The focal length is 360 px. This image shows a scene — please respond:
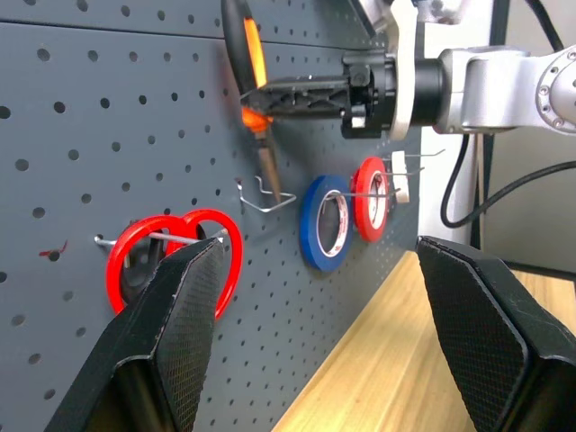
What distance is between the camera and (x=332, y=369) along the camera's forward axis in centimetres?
43.8

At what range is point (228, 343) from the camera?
12.64 inches

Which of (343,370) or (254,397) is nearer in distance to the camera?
(254,397)

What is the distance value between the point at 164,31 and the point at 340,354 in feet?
1.334

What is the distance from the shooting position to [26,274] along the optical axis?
0.179 meters

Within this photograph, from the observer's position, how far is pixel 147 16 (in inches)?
8.35

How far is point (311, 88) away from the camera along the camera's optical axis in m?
0.256

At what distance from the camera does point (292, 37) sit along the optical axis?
1.095 ft

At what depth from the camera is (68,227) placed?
0.192 m

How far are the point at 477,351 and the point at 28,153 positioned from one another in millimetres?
202

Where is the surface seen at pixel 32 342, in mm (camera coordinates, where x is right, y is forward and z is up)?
(-135, 186, -66)

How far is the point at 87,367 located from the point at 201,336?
28 mm

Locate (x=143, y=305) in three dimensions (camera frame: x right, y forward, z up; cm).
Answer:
(-2.9, 7.0, -1.7)

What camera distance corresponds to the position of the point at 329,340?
50.0 centimetres

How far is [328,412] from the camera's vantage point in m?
0.383

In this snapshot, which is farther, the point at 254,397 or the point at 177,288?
the point at 254,397

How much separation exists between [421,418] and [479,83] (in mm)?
329

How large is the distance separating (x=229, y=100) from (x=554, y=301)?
0.583m

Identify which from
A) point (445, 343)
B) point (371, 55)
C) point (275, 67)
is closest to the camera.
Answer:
point (445, 343)

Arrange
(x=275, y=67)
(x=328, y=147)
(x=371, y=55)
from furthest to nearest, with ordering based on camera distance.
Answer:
(x=328, y=147), (x=275, y=67), (x=371, y=55)

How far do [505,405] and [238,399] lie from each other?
331 mm

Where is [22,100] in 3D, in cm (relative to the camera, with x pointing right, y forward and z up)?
(-12.6, 16.7, 5.7)
